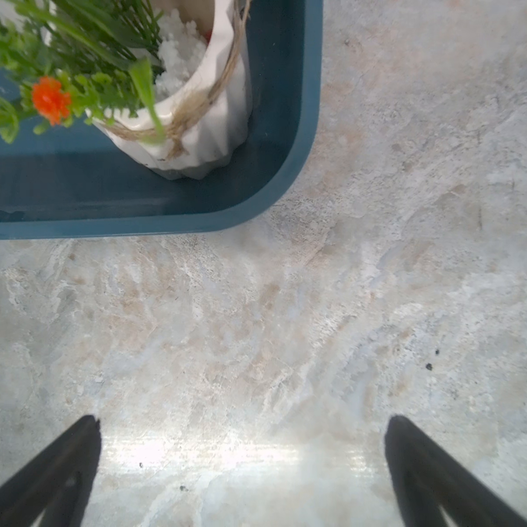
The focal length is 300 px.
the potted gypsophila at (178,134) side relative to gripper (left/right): Left.
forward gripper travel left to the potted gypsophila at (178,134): 9cm.
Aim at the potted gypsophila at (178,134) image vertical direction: Up.
